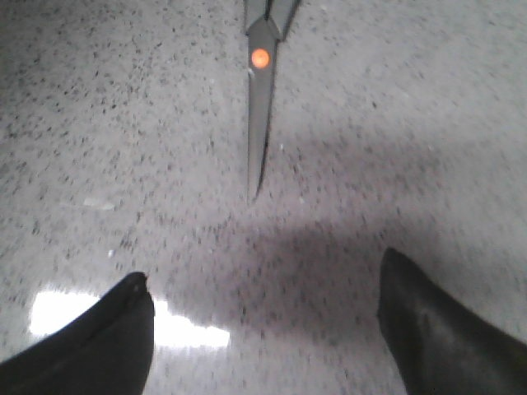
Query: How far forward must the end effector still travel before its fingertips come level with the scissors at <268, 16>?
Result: Approx. 0.157 metres.
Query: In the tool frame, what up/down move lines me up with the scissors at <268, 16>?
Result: Up 0.081 metres.
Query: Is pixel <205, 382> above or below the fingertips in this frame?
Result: Below.
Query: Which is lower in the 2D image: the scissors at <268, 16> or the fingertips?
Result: The fingertips.
